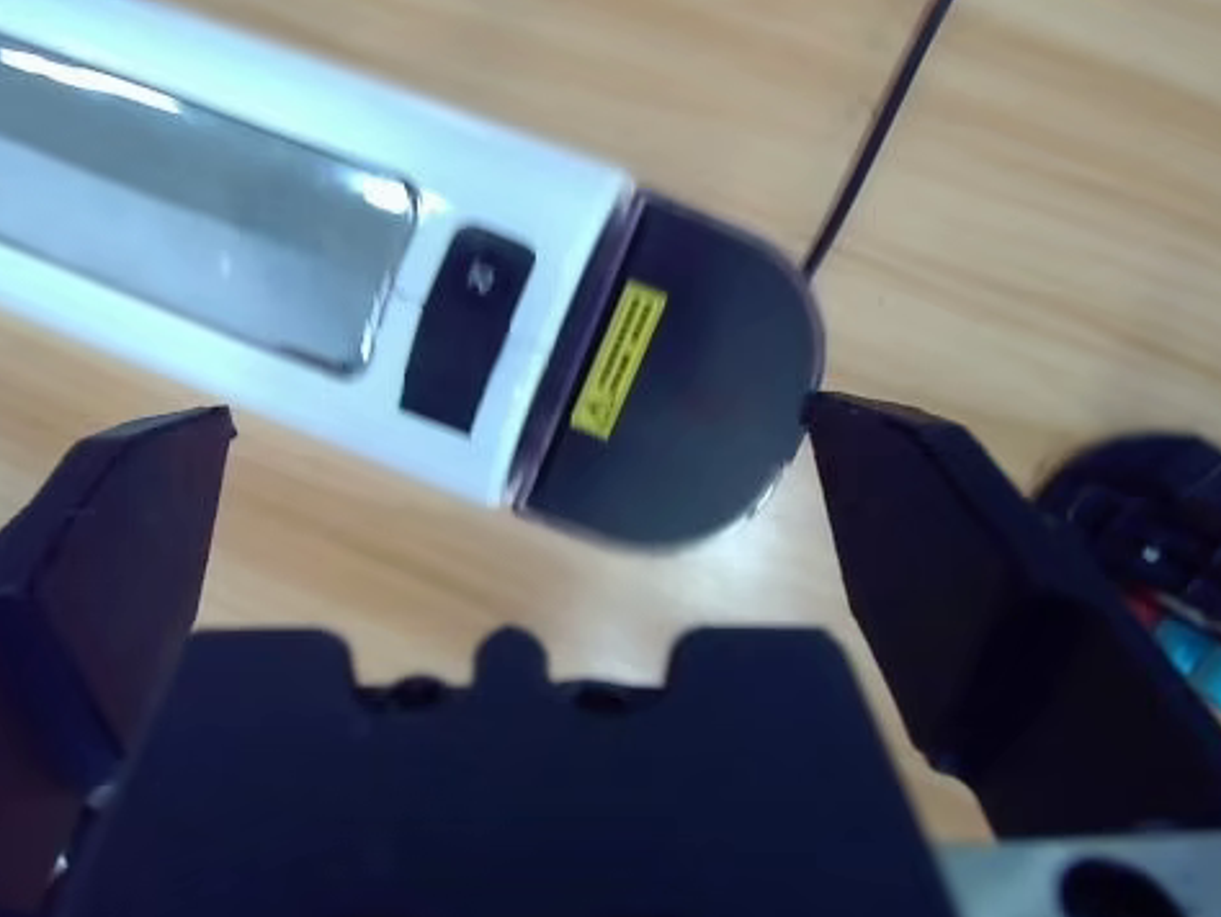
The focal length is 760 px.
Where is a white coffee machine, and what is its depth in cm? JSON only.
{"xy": [220, 225], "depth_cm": 18.2}
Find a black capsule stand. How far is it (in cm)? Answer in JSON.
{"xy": [1186, 531], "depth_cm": 34.5}
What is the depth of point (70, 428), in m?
0.441
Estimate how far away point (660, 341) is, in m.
0.224
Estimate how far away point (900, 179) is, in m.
0.361
